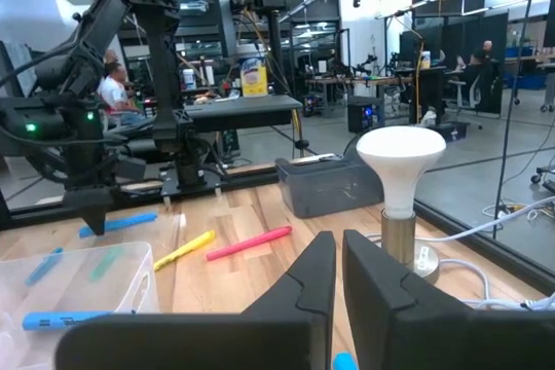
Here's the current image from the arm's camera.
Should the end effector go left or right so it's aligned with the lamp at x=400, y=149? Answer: Confirmed: right.
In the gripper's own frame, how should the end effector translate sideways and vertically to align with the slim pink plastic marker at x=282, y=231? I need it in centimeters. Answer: The gripper should go 5.1 centimeters to the left and 19.5 centimeters down.
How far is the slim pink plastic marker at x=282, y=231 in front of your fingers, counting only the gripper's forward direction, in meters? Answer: 0.372 meters.
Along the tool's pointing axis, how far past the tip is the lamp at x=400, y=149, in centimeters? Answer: It's 23.2 centimeters.
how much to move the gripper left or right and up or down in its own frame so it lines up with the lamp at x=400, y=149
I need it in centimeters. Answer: The in-plane displacement from the gripper axis to the lamp at x=400, y=149 amounts to 8.3 centimeters to the right and 2.7 centimeters down.
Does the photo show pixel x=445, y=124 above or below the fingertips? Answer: In the photo, pixel x=445, y=124 is above the fingertips.
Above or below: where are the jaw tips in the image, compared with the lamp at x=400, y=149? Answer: In the image, the jaw tips are below the lamp at x=400, y=149.
